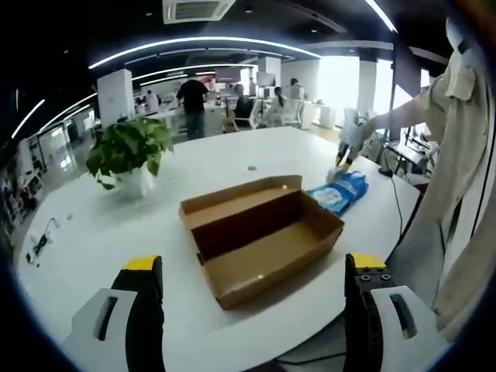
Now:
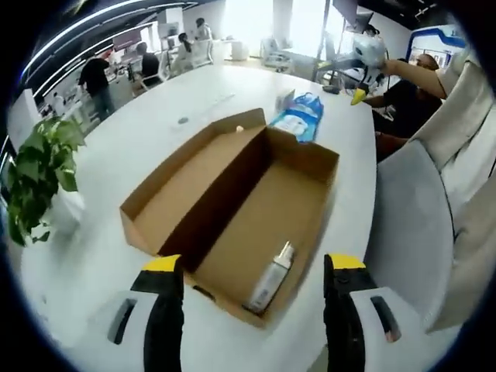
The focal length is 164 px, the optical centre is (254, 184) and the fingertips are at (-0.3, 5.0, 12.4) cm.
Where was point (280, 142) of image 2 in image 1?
[308, 205]
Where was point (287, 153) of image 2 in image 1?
[310, 215]
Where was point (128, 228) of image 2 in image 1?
[180, 217]
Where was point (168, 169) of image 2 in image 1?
[224, 195]
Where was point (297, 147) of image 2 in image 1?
[318, 211]
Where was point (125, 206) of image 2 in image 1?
[184, 202]
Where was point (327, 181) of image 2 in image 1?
[323, 240]
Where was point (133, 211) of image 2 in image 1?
[189, 208]
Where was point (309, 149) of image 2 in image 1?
[324, 214]
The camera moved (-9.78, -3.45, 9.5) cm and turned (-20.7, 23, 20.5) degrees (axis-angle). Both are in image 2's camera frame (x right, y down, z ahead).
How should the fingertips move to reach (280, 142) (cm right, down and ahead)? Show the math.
In image 1: (308, 205)
Lens distortion: small
Corrected for the turn = (308, 205) rotated by (20.7, -23, -20.5) degrees = (235, 137)
Shift in x = 235 − 280 = -45 px
Pixels from centre = 235 − 254 = -19 px
Depth = (focal length × move right − pixels from centre × move ahead) / shift = (164 × (-9.78) − (-19) × 9.5) / (-45) = (-1603.92 − (-180.5)) / (-45) = -1423.42 / (-45) = 31.6 cm
Right of the camera ≈ 5.2 cm
Down from the camera ≈ -8.4 cm
Offset = (right, down, depth) − fingertips = (5.2, -8.4, 31.6) − (-0.3, 5.0, 12.4) = (5.5, -13.4, 19.2) cm
Between the fingers? no
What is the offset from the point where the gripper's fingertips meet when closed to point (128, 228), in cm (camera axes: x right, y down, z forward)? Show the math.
In image 1: (180, 217)
Lens distortion: too large to triangulate
Estimated depth ≈ 17.9 cm
Right of the camera ≈ -18.2 cm
Down from the camera ≈ 6.3 cm
Offset = (right, down, depth) − fingertips = (-18.2, 6.3, 17.9) − (-0.3, 5.0, 12.4) = (-17.9, 1.3, 5.5) cm
Between the fingers? no
